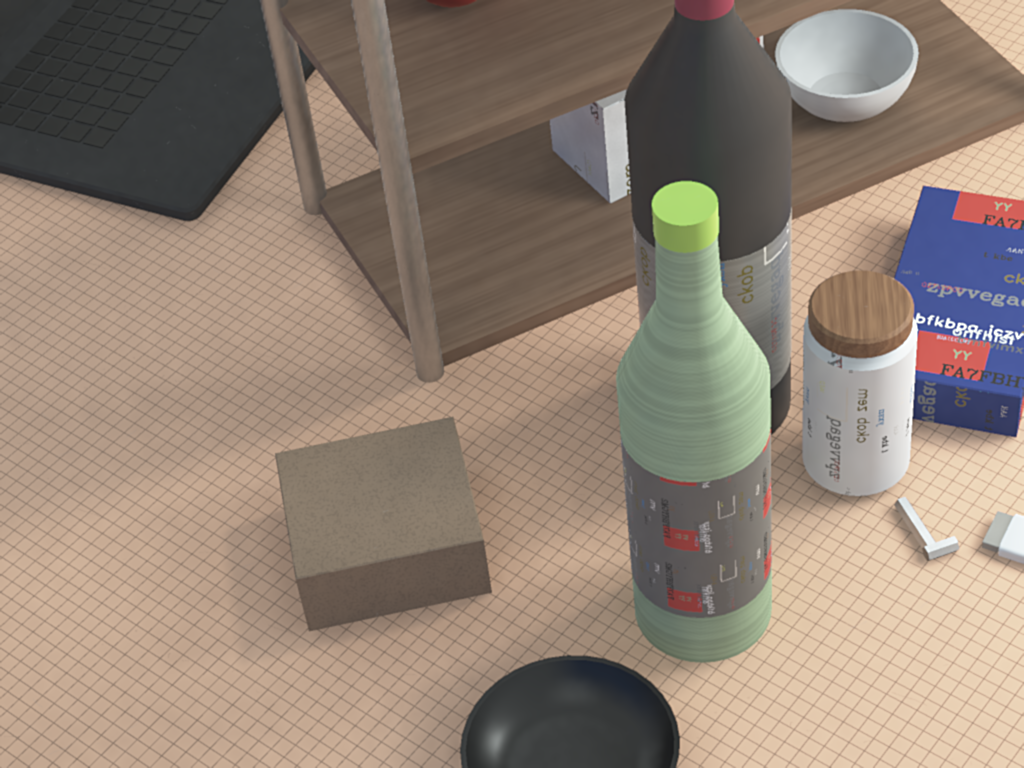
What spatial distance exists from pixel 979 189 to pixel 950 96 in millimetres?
84

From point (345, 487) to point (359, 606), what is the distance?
6.8cm

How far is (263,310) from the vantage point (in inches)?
56.20

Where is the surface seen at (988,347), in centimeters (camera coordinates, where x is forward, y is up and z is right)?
(129.9, 2.1, 27.9)

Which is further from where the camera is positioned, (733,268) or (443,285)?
(443,285)

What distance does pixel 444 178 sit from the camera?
4.866 ft

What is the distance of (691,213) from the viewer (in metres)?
1.009

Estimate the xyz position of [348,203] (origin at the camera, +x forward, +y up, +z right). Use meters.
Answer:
(1.474, 0.120, -0.109)

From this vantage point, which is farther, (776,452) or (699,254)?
(776,452)

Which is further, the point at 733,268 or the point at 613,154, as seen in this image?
the point at 613,154

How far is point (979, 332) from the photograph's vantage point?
1308 mm

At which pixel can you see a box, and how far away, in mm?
(382,524), 1230 mm

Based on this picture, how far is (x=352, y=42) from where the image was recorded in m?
1.334

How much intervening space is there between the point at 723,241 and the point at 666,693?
0.245m

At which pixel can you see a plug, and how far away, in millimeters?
[1006, 536], 1236 millimeters

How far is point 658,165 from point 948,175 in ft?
1.195

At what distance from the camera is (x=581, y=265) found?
55.64 inches

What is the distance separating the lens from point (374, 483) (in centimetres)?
125.2

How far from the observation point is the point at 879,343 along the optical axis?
3.883 ft
